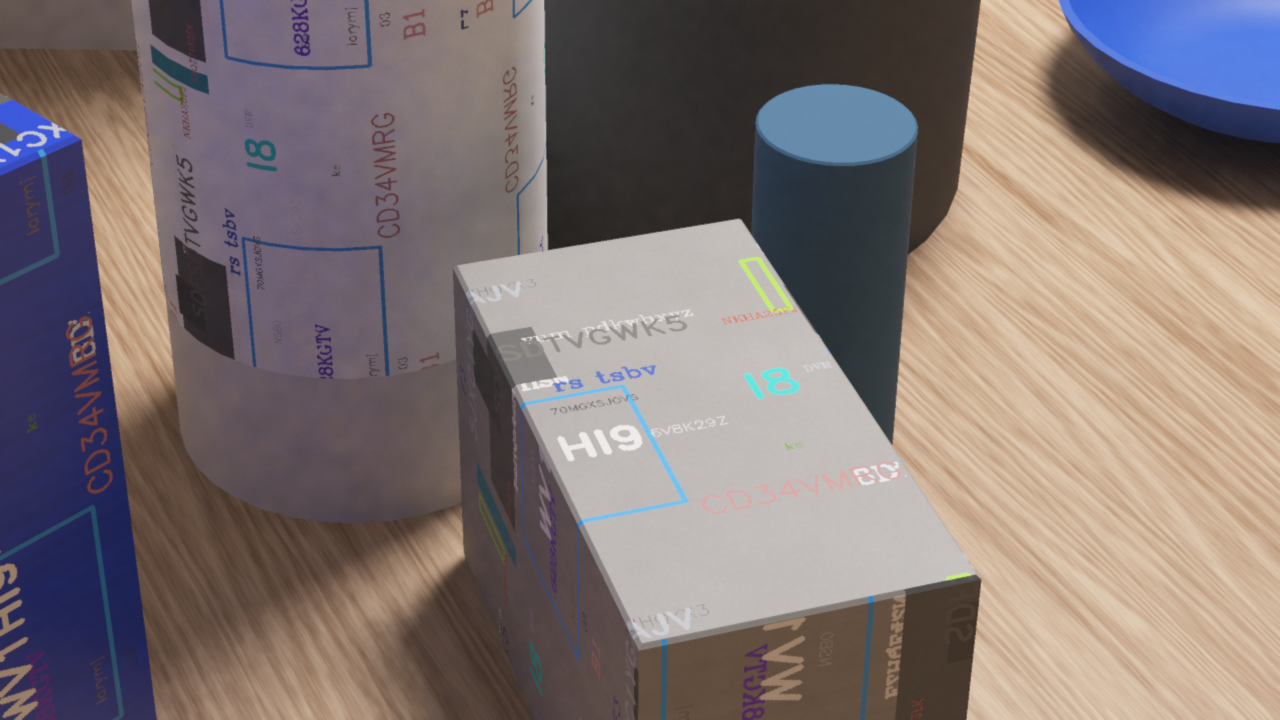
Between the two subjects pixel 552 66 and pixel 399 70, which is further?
pixel 552 66

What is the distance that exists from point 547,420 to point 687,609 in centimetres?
6.0

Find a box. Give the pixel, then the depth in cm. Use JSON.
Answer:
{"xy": [693, 496], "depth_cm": 47.9}

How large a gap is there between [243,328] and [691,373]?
11.4 cm

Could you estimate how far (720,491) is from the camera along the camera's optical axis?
48.0 centimetres

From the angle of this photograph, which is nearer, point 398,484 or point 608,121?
point 398,484

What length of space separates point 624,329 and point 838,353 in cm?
8.1

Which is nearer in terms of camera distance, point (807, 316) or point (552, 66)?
point (807, 316)

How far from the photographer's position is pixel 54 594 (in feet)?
1.476

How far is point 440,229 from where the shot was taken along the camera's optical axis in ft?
1.831

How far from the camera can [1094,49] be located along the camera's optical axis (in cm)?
72.9

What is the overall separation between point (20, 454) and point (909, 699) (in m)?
0.162

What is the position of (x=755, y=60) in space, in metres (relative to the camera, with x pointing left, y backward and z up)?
(-0.027, -0.623, 0.071)

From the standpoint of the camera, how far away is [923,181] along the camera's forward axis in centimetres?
68.0

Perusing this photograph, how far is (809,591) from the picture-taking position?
45.7 cm

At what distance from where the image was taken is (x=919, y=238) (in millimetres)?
692

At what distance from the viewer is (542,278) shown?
538mm

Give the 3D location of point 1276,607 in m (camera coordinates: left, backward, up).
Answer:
(-0.139, -0.574, -0.054)
